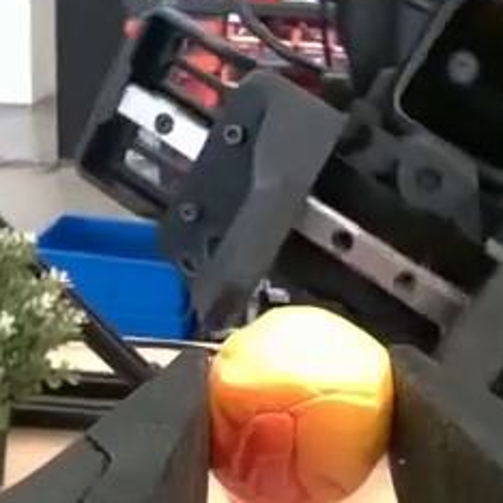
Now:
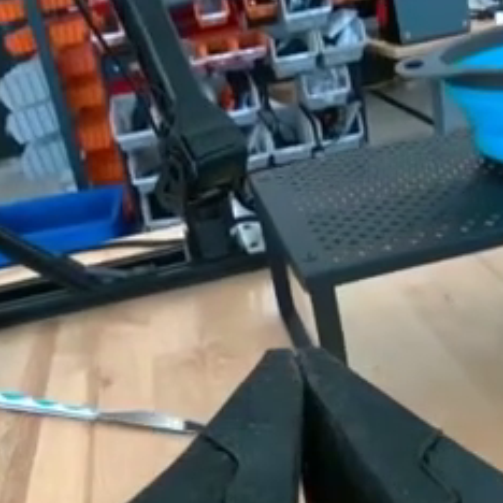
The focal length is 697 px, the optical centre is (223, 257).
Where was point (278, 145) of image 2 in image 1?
hidden
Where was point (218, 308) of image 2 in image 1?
hidden
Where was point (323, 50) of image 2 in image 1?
hidden
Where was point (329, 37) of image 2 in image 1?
hidden
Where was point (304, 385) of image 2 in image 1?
on the gripper
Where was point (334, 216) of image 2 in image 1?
out of view
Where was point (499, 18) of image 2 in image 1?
out of view
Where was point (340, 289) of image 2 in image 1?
out of view
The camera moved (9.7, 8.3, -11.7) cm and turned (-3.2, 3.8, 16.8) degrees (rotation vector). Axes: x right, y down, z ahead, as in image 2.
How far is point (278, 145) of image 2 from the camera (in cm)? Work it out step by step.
Same point in image 1: hidden, so can't triangulate
Depth ≈ 238.8 cm
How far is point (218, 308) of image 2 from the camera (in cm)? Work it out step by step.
Same point in image 1: hidden, so can't triangulate
Depth ≈ 68.2 cm
